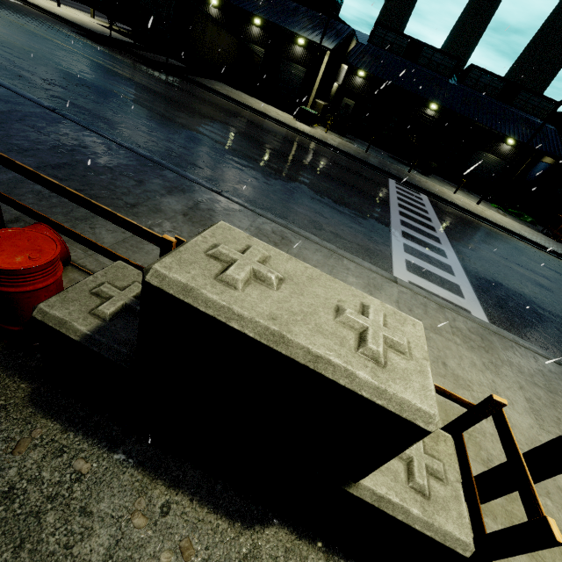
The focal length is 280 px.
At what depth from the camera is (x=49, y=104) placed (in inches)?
301

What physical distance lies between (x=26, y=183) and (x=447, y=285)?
10.3 meters

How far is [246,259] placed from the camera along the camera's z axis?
199 centimetres

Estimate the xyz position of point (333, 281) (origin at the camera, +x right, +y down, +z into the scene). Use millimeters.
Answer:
(423, 4, 2277)

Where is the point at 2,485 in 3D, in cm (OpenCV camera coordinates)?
(-214, 157, 216)

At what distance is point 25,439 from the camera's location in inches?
94.8

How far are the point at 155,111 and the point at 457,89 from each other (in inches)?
1329

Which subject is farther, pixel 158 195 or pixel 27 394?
pixel 158 195

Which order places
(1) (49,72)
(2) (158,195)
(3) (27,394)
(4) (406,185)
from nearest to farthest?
(3) (27,394), (2) (158,195), (1) (49,72), (4) (406,185)

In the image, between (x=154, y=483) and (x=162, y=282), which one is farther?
(x=154, y=483)

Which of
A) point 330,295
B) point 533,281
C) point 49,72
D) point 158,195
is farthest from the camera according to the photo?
point 533,281

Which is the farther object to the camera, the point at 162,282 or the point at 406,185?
the point at 406,185

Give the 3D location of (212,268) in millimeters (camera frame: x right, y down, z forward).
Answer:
(-452, -85, 1867)

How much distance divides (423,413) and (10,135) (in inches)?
335

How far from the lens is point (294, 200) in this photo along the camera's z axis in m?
9.52

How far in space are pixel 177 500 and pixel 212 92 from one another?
24.0 m

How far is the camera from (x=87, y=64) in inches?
546

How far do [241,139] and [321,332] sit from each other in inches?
541

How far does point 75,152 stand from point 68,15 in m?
29.1

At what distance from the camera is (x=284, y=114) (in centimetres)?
2350

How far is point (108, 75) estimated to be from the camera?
45.1ft

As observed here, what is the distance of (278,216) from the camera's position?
318 inches

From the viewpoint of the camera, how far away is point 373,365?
170 centimetres
